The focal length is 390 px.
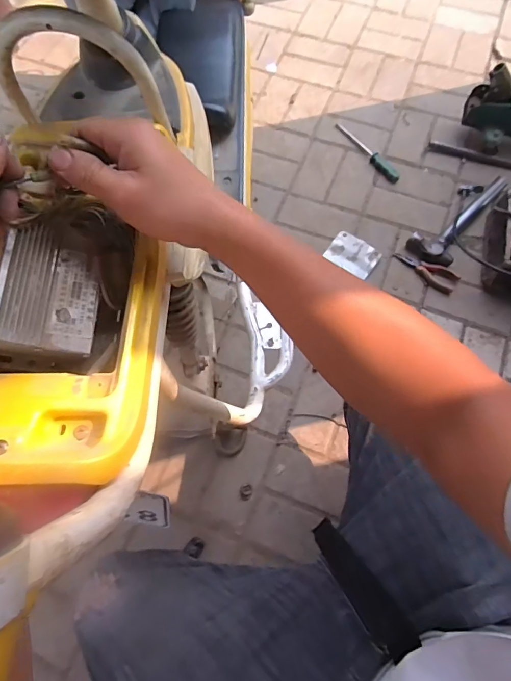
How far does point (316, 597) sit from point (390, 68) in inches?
51.73

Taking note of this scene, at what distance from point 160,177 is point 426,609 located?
0.463 metres

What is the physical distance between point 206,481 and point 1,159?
67.4cm

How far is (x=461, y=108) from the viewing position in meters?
1.040

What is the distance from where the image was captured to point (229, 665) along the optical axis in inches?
16.07

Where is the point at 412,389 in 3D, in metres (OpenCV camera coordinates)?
(0.110, 0.034, 0.278)

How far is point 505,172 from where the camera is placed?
99.1cm

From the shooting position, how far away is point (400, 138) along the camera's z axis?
105.3cm

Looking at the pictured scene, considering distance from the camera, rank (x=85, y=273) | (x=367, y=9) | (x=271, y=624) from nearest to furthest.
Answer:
(x=85, y=273) < (x=271, y=624) < (x=367, y=9)

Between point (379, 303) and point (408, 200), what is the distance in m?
0.809

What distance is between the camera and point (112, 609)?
46.6 centimetres

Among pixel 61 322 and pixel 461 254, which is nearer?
pixel 61 322

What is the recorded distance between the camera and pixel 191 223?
0.263 m

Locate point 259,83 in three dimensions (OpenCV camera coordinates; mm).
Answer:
(11, -719, 1102)

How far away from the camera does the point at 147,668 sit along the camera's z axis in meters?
0.421

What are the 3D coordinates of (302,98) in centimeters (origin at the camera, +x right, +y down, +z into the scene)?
(13.3, -68.3, 111.1)

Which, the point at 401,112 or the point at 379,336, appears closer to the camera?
the point at 379,336

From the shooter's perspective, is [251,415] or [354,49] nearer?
[251,415]

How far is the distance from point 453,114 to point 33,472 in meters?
1.256

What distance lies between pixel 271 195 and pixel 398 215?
1.049 ft

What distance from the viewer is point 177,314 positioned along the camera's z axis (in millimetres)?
416

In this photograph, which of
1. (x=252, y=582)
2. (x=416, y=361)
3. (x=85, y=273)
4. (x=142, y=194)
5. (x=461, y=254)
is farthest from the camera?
(x=461, y=254)

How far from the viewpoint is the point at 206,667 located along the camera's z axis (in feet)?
1.356
